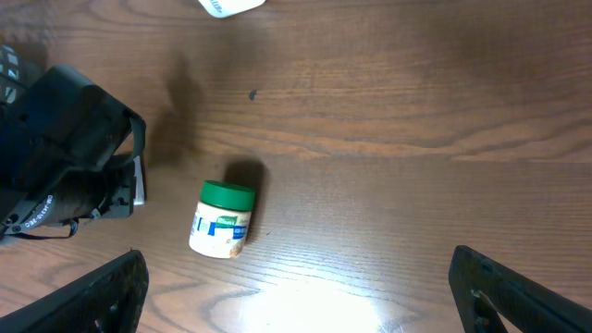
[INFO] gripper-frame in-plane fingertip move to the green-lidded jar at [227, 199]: 3.1 inches left; 4.3 inches down
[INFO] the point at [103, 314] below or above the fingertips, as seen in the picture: below
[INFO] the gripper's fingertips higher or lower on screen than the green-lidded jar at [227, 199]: lower
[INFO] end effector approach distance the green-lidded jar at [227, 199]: 9.0 inches
